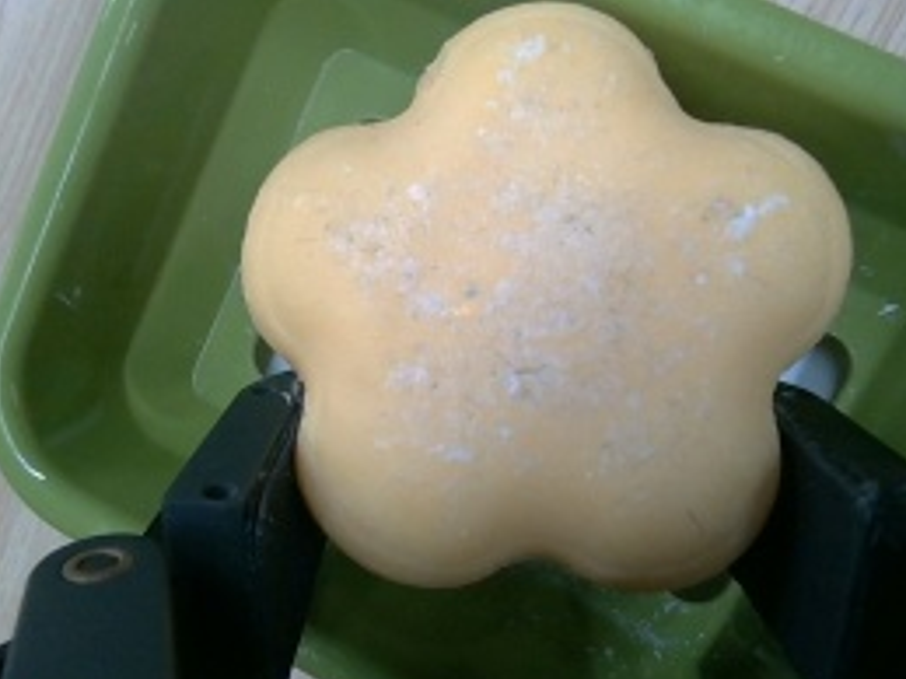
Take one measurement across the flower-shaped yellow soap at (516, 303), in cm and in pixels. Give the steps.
Physical size ≈ 5.1 cm
Endpoints: (252, 211), (771, 392)
Size in pixels = √((771 - 252)² + (392 - 211)²) = 550 px
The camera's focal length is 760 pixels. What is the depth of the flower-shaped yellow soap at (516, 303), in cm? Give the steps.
Depth = focal length × physical size / size in pixels = 760 × 5.1 / 550 = 7.0 cm
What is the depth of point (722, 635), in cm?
11.5
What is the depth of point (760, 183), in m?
0.066
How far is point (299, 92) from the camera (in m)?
0.114
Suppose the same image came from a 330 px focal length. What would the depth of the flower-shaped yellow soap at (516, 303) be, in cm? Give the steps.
Depth = focal length × physical size / size in pixels = 330 × 5.1 / 550 = 3.1 cm
